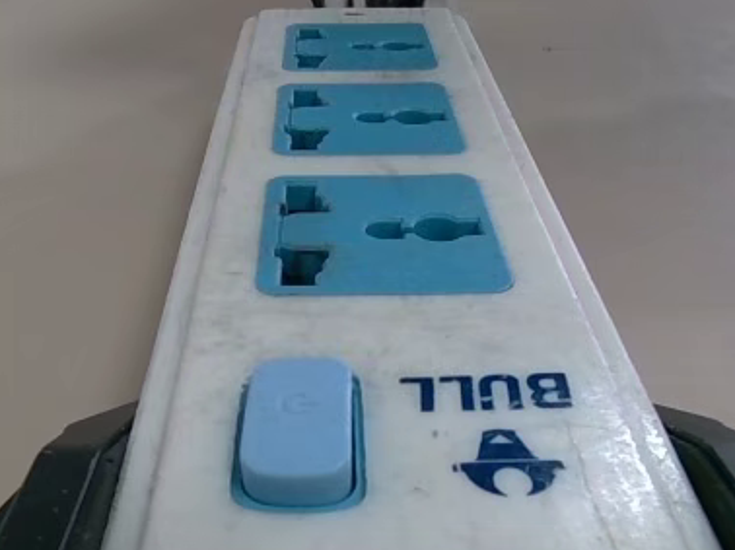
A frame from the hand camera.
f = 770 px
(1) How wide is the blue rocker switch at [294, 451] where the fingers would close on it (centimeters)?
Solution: 1.1
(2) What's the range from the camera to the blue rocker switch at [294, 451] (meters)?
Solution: 0.072
